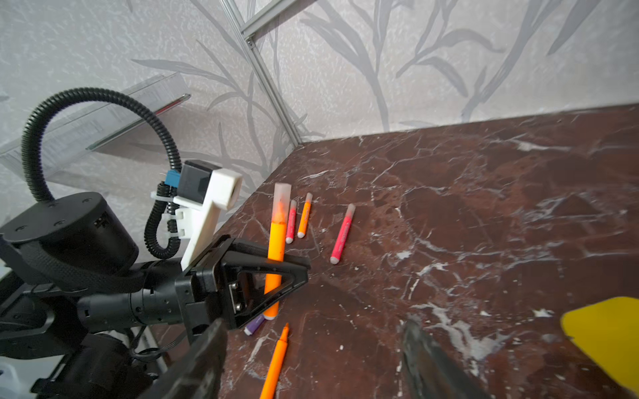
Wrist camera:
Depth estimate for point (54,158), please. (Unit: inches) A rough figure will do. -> Its depth is about 17in.
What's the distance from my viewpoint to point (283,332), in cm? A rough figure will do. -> 34cm.
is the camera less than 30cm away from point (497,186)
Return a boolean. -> False
